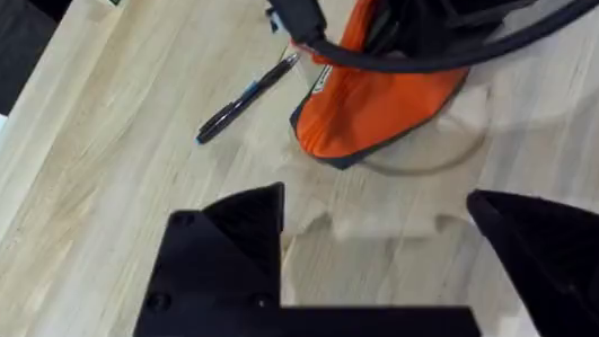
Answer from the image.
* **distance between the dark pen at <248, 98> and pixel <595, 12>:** 34.1 cm.
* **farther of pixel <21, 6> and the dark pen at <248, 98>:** Pixel <21, 6>.
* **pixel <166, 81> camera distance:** 47.1 cm.
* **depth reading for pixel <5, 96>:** 169.1 cm.
